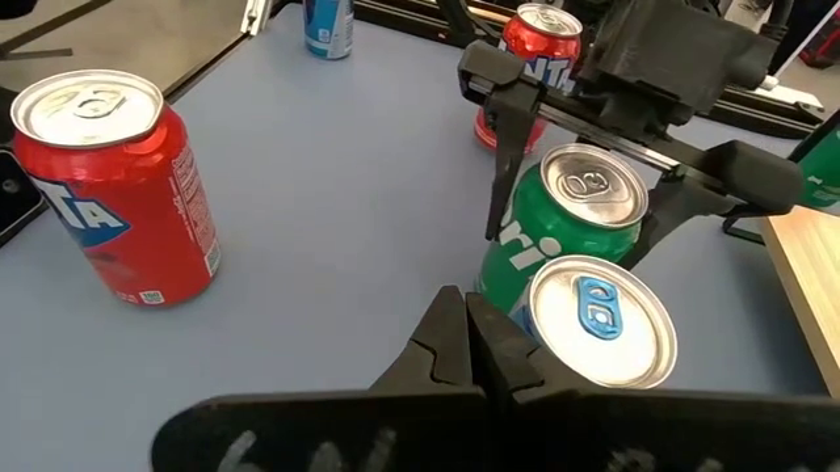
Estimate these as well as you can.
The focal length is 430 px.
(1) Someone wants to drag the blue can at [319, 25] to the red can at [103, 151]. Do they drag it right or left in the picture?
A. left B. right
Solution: A
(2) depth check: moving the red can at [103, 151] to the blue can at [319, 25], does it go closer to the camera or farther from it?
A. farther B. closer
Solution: A
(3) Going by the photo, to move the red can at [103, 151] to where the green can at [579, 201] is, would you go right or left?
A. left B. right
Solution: B
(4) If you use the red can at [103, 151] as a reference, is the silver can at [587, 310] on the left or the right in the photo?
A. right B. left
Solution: A
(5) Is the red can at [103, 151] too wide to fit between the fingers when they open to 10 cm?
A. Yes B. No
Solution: B
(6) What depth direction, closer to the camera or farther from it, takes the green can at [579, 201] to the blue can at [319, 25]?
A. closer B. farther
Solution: B
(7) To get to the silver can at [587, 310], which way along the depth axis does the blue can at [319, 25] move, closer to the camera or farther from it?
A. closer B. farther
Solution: A
